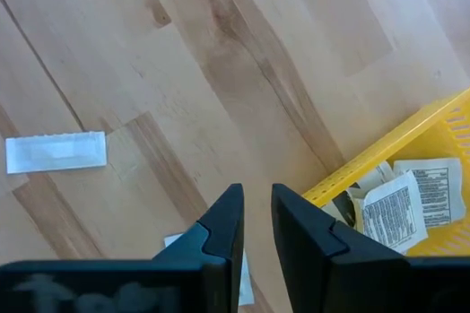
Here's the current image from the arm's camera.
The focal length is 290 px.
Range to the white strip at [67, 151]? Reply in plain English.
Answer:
The z-distance from the camera to the white strip at [67, 151] is 18.7 centimetres.
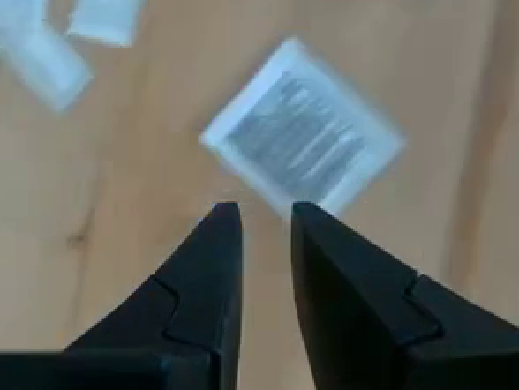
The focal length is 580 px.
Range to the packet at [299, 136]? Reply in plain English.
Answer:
The z-distance from the camera to the packet at [299, 136] is 21.1 centimetres.
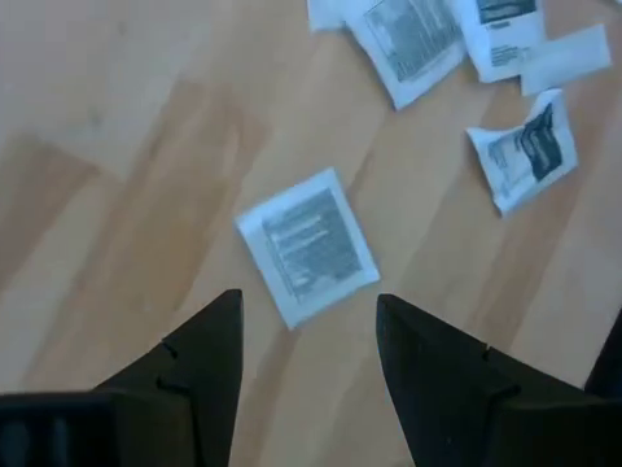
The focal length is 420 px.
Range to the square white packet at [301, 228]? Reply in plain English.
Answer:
The z-distance from the camera to the square white packet at [301, 228] is 18.7 centimetres.
